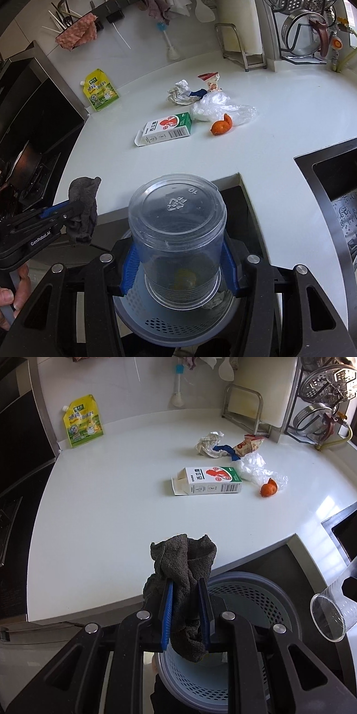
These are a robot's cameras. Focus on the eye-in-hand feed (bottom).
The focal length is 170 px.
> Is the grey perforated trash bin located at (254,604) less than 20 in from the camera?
yes
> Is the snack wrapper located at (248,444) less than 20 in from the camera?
yes
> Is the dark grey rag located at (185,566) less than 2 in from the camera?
no
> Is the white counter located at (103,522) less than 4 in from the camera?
no
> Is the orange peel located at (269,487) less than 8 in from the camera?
no
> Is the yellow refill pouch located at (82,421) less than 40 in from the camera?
yes
